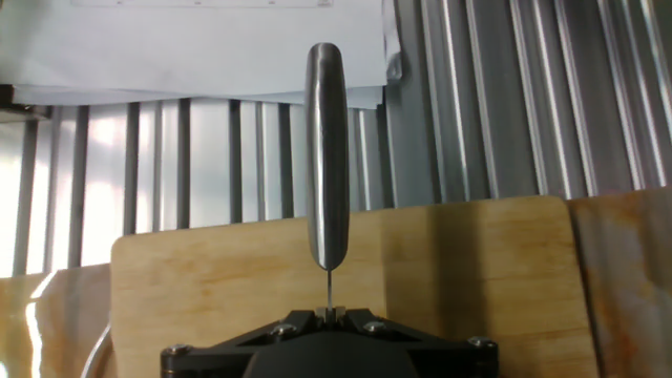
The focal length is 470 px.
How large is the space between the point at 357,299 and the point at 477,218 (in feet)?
0.351

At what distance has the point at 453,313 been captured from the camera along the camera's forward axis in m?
0.338

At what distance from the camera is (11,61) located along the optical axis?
366 millimetres

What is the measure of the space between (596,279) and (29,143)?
452 millimetres

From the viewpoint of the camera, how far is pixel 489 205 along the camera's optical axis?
35.5 cm

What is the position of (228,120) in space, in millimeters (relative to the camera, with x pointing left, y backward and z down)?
(90, -384, -52)

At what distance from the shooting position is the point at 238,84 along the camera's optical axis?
38.2 centimetres

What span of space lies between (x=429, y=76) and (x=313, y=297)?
204 millimetres

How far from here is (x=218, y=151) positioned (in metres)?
0.378

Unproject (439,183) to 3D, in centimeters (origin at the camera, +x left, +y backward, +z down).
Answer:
(-8.0, -37.7, -0.1)

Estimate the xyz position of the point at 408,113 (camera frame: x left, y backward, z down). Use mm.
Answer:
(-57, -389, -58)

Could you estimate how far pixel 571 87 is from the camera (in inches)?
15.64

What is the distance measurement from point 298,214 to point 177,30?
18.1cm

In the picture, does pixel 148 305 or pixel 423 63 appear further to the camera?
pixel 423 63

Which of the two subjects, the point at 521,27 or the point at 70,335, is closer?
the point at 70,335

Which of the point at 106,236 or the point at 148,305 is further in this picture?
the point at 106,236

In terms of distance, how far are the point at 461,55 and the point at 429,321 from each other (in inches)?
8.65

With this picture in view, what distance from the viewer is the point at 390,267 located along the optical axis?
344 mm

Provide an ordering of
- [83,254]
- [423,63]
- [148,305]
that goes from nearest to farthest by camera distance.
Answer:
[148,305]
[83,254]
[423,63]

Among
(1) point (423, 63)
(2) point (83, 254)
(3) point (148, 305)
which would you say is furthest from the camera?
(1) point (423, 63)

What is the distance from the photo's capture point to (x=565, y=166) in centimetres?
38.3

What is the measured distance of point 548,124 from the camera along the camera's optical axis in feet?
1.279

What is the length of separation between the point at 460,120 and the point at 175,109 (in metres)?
0.231
